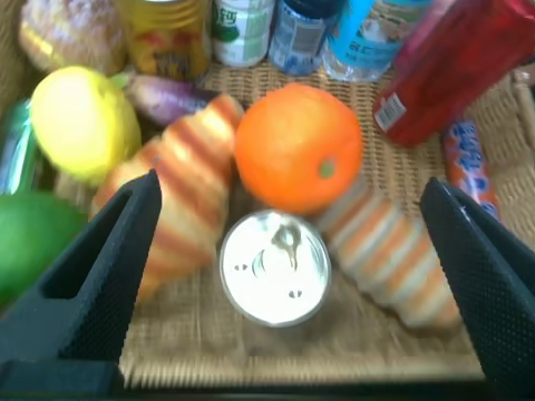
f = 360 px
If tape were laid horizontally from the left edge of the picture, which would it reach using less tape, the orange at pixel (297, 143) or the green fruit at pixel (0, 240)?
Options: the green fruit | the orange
the green fruit
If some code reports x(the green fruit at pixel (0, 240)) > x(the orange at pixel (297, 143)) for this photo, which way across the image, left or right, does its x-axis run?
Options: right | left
left
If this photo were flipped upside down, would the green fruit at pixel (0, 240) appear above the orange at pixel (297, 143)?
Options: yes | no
yes
